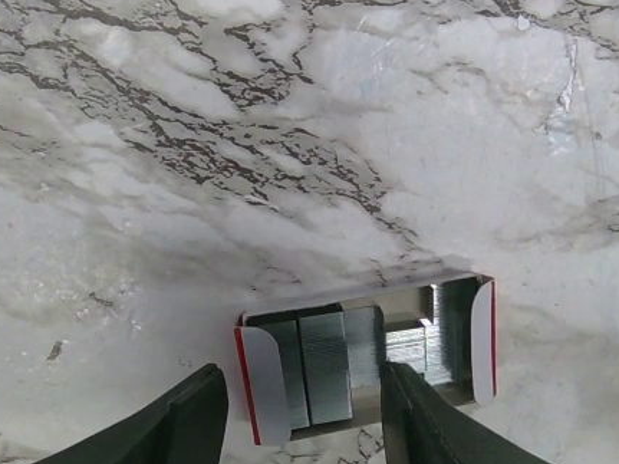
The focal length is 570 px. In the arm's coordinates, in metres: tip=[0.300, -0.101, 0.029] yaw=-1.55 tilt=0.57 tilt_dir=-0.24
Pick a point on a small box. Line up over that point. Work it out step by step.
Small box: pixel (313, 354)
Spot straight below the gripper: (298, 360)
Gap right in the image ≈ 0.005 m
Gap up in the image ≈ 0.001 m
Image right, in the arm's axes = (cos(yaw), sin(yaw)) = (cos(-1.55), sin(-1.55)) = (0.021, -1.000)
Image up, in the arm's axes = (-sin(yaw), cos(yaw)) = (1.000, 0.021)
Move = gap right × image right + gap up × image up = 0.005 × (0.021, -1.000) + 0.001 × (1.000, 0.021) = (0.001, -0.005) m
New position = tip + move = (0.300, -0.101) + (0.001, -0.005) = (0.301, -0.106) m
Length of the move = √(0.001² + (-0.005)²) = 0.005 m
Already lined up (within 0.02 m)? 0.005 < 0.02, so yes
